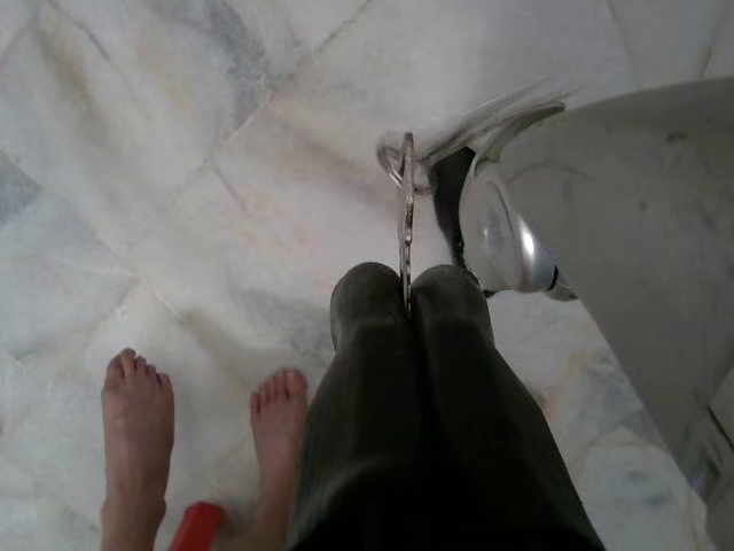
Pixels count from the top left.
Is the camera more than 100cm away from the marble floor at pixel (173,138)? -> No.
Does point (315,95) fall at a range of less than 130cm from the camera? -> Yes.
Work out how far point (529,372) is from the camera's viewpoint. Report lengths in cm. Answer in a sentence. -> The distance between the lens and point (529,372) is 65.9cm.
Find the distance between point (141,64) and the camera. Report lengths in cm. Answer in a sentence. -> Seen from the camera, point (141,64) lies at a depth of 60.0cm.
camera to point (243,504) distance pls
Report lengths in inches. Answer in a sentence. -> Point (243,504) appears at a camera distance of 29.3in.
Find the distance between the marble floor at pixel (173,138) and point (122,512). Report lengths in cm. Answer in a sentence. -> The vector from the marble floor at pixel (173,138) to point (122,512) has a length of 47.8cm.
